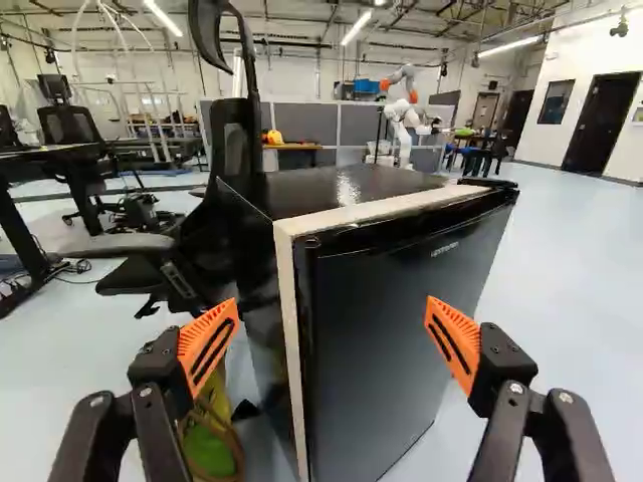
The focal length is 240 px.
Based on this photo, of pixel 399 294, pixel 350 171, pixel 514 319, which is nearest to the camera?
pixel 399 294

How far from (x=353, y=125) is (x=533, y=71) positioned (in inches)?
269.89

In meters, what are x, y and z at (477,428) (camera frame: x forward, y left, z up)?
(0.789, -0.489, -0.591)

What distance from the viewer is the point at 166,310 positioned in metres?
1.280

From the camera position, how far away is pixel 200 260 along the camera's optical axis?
66.8 cm

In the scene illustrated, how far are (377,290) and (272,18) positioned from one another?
775.5cm

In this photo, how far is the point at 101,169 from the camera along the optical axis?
2.164 metres

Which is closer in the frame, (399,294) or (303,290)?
(303,290)

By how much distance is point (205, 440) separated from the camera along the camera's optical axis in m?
0.589

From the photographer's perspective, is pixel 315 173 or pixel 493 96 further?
pixel 493 96

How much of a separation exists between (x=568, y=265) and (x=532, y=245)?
1.106ft

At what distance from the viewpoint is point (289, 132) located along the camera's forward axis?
9.289 ft

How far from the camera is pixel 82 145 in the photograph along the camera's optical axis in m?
1.497

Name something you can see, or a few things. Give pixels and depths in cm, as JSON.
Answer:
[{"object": "door", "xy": [392, 342], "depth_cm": 38.0}]

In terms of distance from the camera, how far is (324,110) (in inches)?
110.26

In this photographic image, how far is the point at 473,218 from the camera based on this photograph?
14.84 inches

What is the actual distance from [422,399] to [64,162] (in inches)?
93.33

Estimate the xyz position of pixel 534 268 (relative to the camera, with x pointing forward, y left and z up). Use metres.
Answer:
(1.716, -1.473, -0.120)
